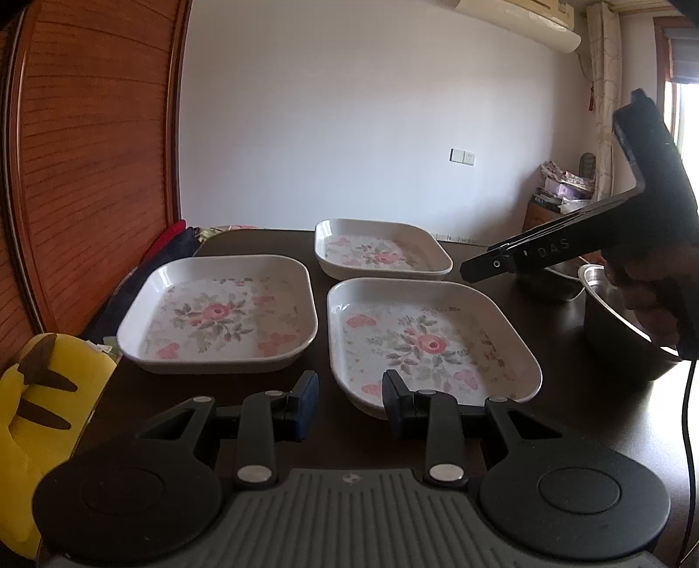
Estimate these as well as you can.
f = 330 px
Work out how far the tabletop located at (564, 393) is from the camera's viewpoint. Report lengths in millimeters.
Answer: 199 millimeters
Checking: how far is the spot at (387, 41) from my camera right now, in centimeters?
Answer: 146.2 centimeters
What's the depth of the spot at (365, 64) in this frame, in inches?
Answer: 60.7 inches
